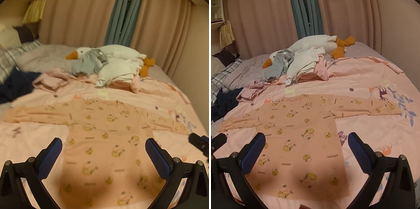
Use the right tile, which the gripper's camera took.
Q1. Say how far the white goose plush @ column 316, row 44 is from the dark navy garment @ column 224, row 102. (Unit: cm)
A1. 84.4 cm

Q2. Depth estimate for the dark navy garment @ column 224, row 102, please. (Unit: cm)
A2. 45.1 cm

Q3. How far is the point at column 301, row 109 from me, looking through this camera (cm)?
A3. 44.6 cm

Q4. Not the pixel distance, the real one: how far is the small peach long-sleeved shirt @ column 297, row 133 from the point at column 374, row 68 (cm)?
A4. 64.6 cm

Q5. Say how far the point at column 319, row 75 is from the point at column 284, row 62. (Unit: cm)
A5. 32.5 cm

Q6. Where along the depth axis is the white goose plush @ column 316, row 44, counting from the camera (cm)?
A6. 75.4 cm

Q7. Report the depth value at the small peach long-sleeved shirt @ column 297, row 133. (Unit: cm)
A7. 34.8 cm

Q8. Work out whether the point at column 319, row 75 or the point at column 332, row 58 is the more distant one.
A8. The point at column 332, row 58

